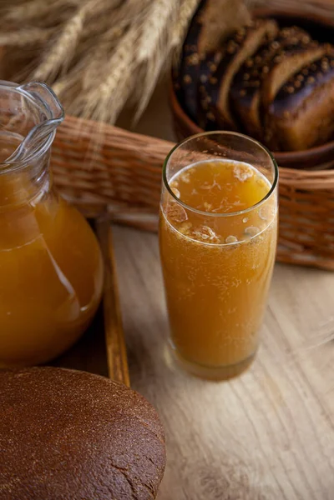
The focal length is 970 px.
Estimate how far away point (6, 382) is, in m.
0.55
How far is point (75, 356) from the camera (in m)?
0.64
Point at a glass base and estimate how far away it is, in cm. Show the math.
Pixel: (212, 370)
Edges: (177, 363), (245, 370)
Apparent span = √((245 − 177)² + (370 − 363)²) = 68 px
Actual span ≈ 4.5 cm
Distance from the camera = focal length × actual span / apparent span = 970 × 4.5 / 68 = 64.2 cm
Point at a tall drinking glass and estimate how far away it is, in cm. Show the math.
Pixel: (218, 248)
Edges: (213, 378), (221, 132)
Apparent span = √((221 − 213)² + (378 − 132)²) = 246 px
Actual span ≈ 14.5 cm
Distance from the camera = focal length × actual span / apparent span = 970 × 14.5 / 246 = 57.2 cm
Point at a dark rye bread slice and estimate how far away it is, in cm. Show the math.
Pixel: (256, 77)
Edges: (239, 119), (287, 27)
Apparent span = √((287 − 239)² + (119 − 27)²) = 104 px
Actual span ≈ 7.2 cm
Distance from the camera = focal length × actual span / apparent span = 970 × 7.2 / 104 = 67.2 cm
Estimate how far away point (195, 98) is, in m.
0.68
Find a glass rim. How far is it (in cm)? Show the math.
Pixel: (220, 213)
Edges: (162, 170), (277, 178)
Apparent span = √((277 − 162)² + (178 − 170)²) = 115 px
Actual span ≈ 6.4 cm
Distance from the camera = focal length × actual span / apparent span = 970 × 6.4 / 115 = 54.0 cm
